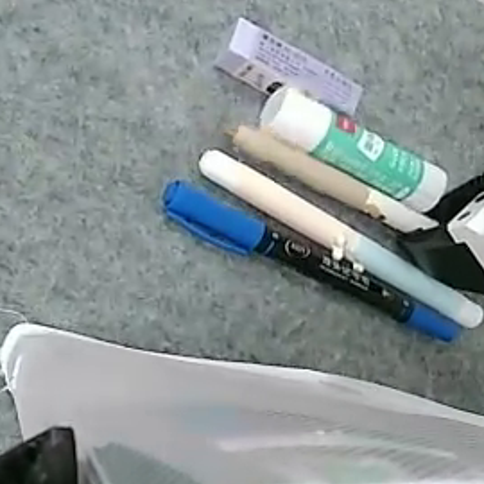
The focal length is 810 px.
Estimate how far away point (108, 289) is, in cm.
28.2
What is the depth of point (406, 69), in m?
0.330
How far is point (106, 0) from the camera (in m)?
0.290
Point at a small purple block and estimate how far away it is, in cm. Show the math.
Position in the image: (287, 65)
Opposite edges: (229, 43), (354, 110)
Span in the image = √((354 − 229)² + (110 − 43)²) = 142 px
Real span ≈ 5.7 cm
Distance = focal length × real span ÷ span in the image = 810 × 5.7 ÷ 142 = 32.5 cm
